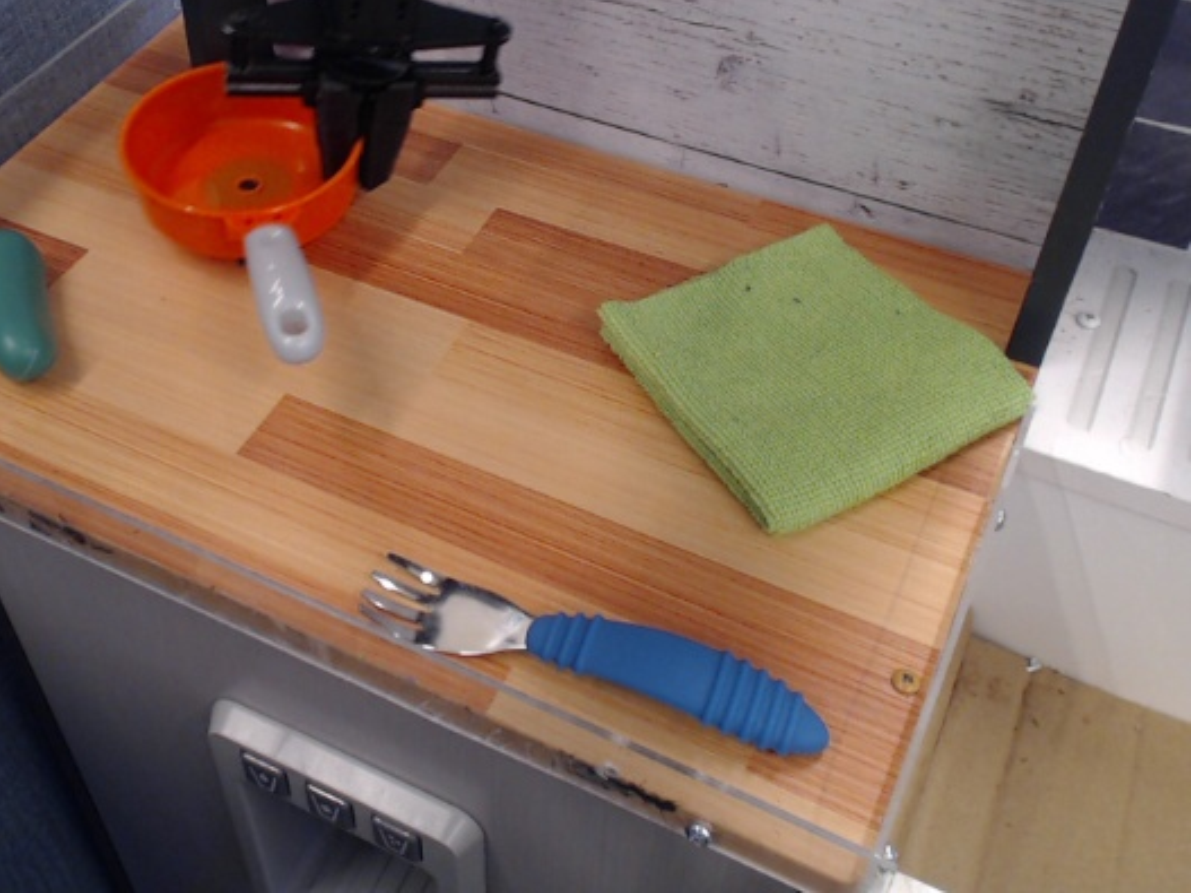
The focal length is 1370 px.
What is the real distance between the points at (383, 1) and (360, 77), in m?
0.04
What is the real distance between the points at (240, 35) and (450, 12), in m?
0.08
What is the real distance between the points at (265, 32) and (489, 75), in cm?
8.6
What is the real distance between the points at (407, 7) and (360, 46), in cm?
2.1
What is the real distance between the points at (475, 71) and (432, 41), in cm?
2.9
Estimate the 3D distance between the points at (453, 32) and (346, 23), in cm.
4.1
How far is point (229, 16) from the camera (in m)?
0.47
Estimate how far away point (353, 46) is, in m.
0.47
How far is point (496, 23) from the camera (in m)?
0.50
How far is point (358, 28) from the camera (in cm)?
47.2
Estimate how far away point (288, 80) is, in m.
0.49
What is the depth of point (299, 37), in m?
0.47
